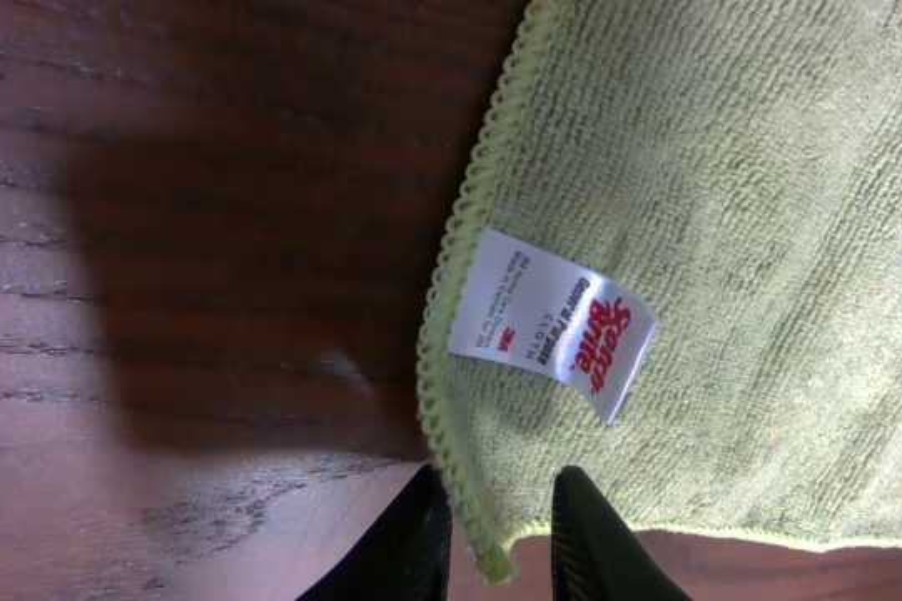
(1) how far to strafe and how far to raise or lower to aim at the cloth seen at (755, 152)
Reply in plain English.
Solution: Jog 2.0 inches to the right and 2.0 inches up.
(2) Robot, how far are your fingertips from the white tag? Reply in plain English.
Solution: About 1.3 inches.
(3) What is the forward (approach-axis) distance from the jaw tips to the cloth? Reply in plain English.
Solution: Around 1.4 inches to go.
